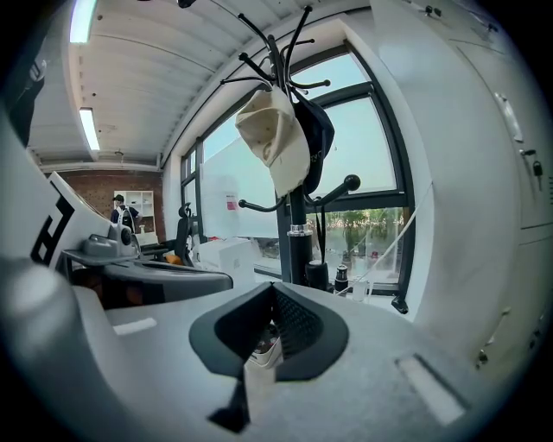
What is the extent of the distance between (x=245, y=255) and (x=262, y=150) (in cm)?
73.5

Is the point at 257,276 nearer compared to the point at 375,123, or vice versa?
the point at 375,123

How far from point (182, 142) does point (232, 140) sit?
1.349 meters

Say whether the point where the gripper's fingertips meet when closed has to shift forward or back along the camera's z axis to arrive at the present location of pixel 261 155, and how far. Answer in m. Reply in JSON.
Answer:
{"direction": "forward", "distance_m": 0.184}

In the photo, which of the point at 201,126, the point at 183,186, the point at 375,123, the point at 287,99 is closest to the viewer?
the point at 287,99

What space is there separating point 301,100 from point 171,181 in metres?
3.121

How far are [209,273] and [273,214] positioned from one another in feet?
3.492

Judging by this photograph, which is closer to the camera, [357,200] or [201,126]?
[357,200]

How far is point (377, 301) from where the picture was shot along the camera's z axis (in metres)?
0.636

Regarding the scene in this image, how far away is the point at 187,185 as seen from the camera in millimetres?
2349

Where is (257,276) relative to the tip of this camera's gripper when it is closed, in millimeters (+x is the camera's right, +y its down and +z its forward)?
(-163, 538, 1145)

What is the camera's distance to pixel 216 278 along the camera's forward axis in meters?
0.102

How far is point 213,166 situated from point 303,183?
1.896 meters

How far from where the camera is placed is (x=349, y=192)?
2.625 ft

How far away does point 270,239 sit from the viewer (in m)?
1.257

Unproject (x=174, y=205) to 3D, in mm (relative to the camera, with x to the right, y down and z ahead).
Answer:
(-2151, -272, 2381)

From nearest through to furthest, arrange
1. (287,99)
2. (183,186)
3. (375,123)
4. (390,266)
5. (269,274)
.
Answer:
1. (287,99)
2. (375,123)
3. (390,266)
4. (269,274)
5. (183,186)

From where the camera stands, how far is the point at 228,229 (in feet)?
2.666

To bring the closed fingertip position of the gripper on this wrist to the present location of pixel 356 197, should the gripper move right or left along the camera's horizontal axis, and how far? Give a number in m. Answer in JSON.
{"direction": "right", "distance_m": 0.545}

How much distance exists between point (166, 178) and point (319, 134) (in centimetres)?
359.9

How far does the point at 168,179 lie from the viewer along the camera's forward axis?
2.404 meters

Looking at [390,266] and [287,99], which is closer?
[287,99]

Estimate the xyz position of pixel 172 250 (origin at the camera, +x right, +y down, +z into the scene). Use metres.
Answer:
(-1.302, 0.411, 1.387)

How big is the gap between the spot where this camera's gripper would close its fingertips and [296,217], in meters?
0.175

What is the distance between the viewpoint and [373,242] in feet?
2.598

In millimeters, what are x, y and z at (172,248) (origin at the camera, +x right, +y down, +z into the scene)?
(-1296, 377, 1385)

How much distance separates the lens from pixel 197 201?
6.525ft
